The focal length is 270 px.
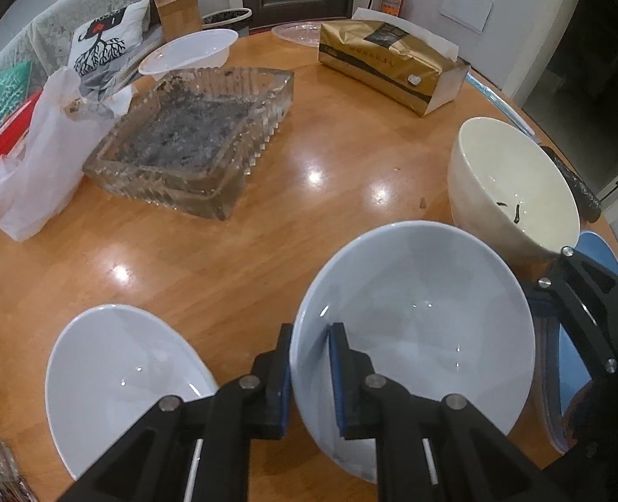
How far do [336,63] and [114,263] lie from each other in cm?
31.4

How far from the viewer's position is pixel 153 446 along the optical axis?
4.5cm

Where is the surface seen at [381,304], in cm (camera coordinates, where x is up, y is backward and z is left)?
(-2.9, -13.9, -3.9)

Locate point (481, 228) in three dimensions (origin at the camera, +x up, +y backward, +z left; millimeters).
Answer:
(15, -139, -107)

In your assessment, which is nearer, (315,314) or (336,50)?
(315,314)

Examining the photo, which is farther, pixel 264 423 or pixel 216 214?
pixel 216 214

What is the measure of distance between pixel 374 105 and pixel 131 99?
0.299m

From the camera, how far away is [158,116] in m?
0.215

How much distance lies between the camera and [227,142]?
0.159 meters

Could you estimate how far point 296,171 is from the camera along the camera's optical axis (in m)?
0.204

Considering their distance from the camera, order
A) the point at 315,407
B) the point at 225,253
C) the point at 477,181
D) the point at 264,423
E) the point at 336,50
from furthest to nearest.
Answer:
1. the point at 336,50
2. the point at 225,253
3. the point at 477,181
4. the point at 315,407
5. the point at 264,423

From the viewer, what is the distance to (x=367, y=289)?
0.131 m

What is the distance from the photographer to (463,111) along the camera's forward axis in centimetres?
25.9

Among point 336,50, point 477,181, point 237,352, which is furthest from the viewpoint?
point 336,50

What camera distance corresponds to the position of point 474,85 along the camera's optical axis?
0.972ft

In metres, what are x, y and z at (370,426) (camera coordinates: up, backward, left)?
(-0.050, -0.062, -0.017)

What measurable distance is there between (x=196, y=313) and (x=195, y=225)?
0.216 feet

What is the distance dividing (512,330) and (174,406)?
0.153 metres

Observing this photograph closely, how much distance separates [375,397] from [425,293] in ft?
0.281

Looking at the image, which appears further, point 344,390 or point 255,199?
point 255,199

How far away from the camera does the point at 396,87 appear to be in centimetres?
23.1

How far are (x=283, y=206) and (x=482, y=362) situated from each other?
16.7 centimetres

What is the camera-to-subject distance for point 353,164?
20.9cm
